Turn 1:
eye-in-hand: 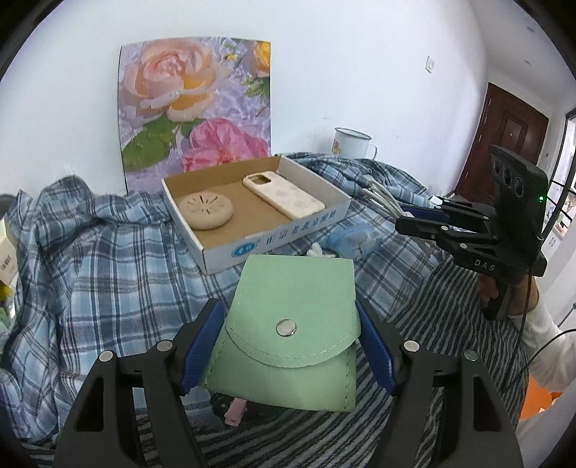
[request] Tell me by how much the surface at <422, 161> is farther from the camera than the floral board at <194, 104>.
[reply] Roughly 91.8 cm.
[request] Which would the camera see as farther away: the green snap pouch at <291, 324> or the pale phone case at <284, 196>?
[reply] The pale phone case.
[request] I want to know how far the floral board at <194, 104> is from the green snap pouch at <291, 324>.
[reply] Roughly 38.9 cm.
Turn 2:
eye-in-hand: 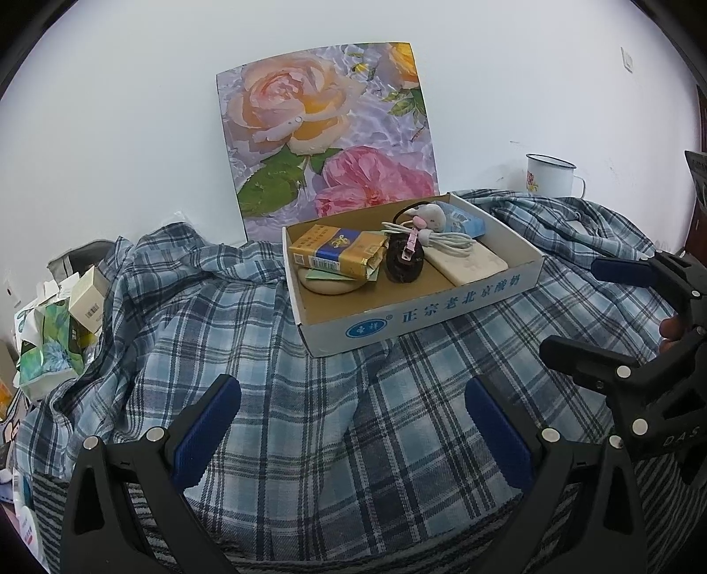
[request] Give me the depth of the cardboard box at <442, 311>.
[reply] Roughly 21.5 cm.
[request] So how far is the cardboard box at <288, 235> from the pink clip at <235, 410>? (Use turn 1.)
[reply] Roughly 20.6 cm.
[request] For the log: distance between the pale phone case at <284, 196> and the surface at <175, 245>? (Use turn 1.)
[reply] Roughly 18.8 cm.
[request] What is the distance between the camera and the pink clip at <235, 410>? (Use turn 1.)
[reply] Roughly 10.7 cm.
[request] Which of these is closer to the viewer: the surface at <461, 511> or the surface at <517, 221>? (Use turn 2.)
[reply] The surface at <461, 511>.
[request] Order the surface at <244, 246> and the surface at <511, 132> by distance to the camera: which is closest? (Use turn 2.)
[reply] The surface at <244, 246>.
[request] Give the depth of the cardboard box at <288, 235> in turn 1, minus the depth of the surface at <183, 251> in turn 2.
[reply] -5.8 cm.
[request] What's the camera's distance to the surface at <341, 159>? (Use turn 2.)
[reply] Roughly 34.6 cm.
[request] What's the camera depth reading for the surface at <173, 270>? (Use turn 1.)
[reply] Roughly 22.4 cm.
